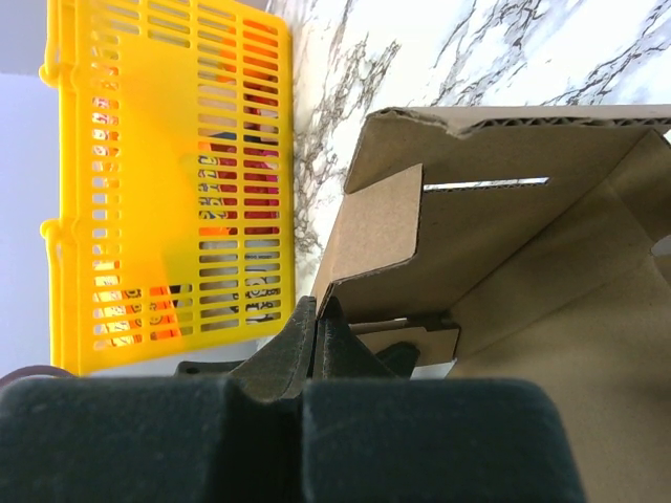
Give me the range from the camera to pixel (134, 190). Roughly is fine. Answer: About 41 centimetres.
Is pixel (634, 327) at less than 20 centimetres from the camera? Answer: Yes.
In this picture, how far from the camera is pixel (473, 114)? Roughly is fine. Answer: About 10 centimetres.
For this image, determine the depth of pixel (603, 464). Roughly is fine. Answer: About 14 centimetres.
farther from camera: pixel (191, 434) than pixel (538, 187)? Answer: No.
How far is pixel (111, 72) from where the picture was taken? Roughly is fine. Answer: About 40 centimetres.
